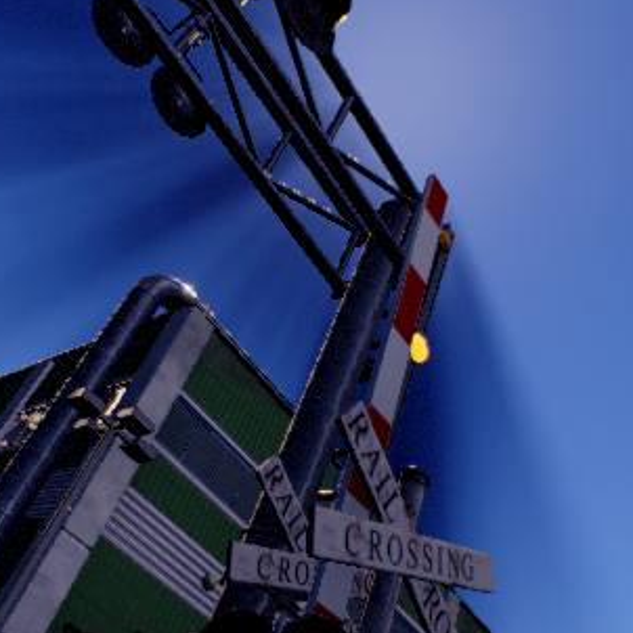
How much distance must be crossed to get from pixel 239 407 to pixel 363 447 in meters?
16.4

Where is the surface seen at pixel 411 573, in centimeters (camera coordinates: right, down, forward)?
(54, 151, 383)

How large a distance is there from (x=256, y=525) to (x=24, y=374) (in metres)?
23.0

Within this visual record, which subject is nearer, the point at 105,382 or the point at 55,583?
the point at 55,583

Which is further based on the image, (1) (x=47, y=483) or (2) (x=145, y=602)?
(1) (x=47, y=483)

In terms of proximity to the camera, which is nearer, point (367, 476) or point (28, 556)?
point (367, 476)

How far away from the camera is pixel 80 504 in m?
14.6

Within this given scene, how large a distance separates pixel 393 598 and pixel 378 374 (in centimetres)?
135

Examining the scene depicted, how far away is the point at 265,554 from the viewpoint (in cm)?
416

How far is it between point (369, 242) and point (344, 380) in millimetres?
1958

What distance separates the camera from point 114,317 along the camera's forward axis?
18.3 meters

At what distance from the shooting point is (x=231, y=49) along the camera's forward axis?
6859 millimetres

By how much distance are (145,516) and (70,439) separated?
8.98 feet

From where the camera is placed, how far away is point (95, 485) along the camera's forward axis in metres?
15.1

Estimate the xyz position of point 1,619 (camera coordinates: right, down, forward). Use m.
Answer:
(-6.09, 5.88, 11.80)

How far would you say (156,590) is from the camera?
15.9 meters

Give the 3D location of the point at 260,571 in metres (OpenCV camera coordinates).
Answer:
(-0.36, 1.63, 4.09)

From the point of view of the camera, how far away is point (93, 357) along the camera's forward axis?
17.2m

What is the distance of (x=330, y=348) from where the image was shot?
6.28 m

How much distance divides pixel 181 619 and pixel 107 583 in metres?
2.49

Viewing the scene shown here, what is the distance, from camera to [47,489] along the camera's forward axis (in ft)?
54.0

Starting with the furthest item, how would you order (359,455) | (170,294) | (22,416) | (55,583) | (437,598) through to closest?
(22,416), (170,294), (55,583), (437,598), (359,455)

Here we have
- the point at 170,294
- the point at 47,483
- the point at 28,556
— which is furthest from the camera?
the point at 170,294
